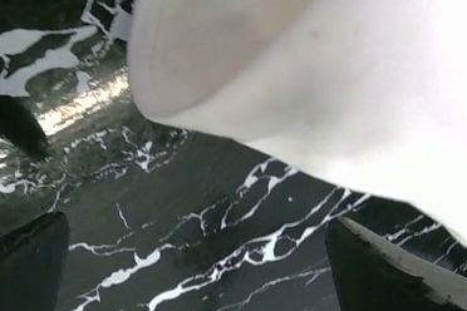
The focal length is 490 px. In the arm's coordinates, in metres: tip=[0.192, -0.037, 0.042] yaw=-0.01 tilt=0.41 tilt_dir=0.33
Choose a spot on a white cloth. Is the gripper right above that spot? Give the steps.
White cloth: pixel (458, 62)
Spot straight below the gripper: (158, 157)
Offset right in the image ≈ 0.116 m
Offset up in the image ≈ 0.023 m
Image right, in the arm's axes = (cos(yaw), sin(yaw)) = (cos(-0.01), sin(-0.01)) = (1.000, -0.010)
Image up, in the arm's axes = (-sin(yaw), cos(yaw)) = (0.010, 1.000)
Move = offset right * image right + offset up * image up = 0.116 * (1.000, -0.010) + 0.023 * (0.010, 1.000) = (0.116, 0.022) m
New position = tip + move = (0.192, -0.037) + (0.116, 0.022) = (0.308, -0.015) m
Length of the move = sqrt(0.116^2 + 0.022^2) = 0.118 m
Lined up (within 0.02 m)? 0.118 >= 0.02, so no
